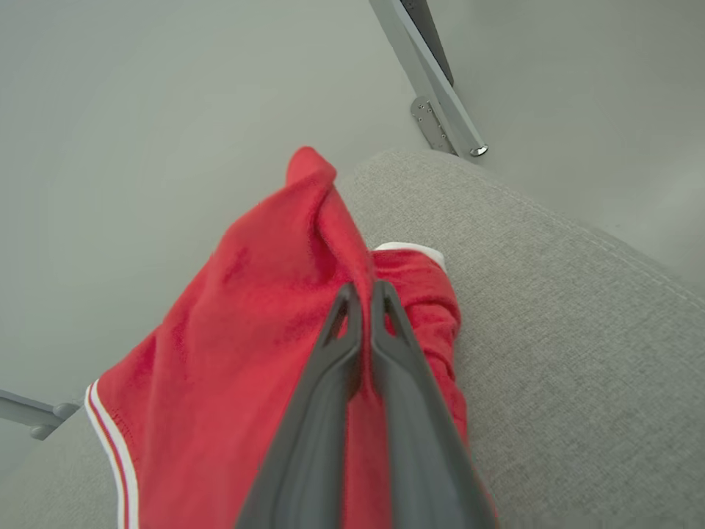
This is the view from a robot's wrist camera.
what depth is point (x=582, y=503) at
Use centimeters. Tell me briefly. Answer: From the viewpoint of this photo, point (x=582, y=503) is 11.8cm away.
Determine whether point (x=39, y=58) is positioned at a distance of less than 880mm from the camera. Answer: Yes
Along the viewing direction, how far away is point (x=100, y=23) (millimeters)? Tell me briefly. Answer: The distance between the lens and point (x=100, y=23) is 403mm.
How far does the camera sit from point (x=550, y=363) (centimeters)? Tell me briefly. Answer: The estimated depth of point (x=550, y=363) from the camera is 14.7cm.
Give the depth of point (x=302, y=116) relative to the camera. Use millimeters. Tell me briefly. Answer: In camera coordinates, point (x=302, y=116) has a depth of 551mm.
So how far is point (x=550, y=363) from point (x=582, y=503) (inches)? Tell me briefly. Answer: In the real scene, point (x=550, y=363) and point (x=582, y=503) are separated by 1.9in, point to point.
